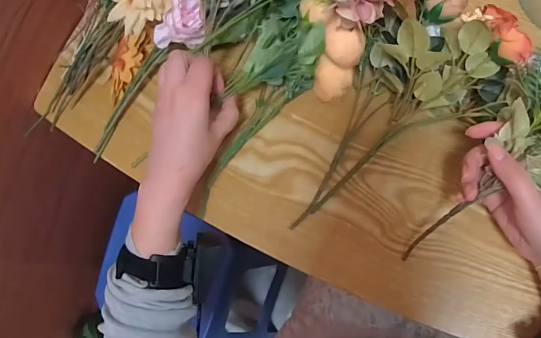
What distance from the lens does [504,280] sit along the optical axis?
1.175ft

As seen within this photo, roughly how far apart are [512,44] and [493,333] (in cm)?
28.8

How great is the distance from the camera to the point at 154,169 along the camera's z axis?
37.7 centimetres

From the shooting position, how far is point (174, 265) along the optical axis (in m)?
0.391

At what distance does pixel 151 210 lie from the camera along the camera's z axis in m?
0.374

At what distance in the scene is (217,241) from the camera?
1.390ft

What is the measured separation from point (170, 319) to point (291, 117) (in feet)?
0.825

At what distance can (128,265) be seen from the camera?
373 millimetres

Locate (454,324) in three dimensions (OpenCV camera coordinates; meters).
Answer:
(0.177, 0.162, 0.367)

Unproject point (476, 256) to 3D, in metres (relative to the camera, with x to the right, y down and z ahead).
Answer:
(0.204, 0.092, 0.374)

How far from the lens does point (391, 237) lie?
0.401 metres

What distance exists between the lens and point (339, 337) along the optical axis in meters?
0.524

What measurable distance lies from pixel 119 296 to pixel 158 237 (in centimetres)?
7.2

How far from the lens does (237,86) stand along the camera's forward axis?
1.394ft

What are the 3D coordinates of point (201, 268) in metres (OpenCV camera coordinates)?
(-0.074, 0.100, 0.412)
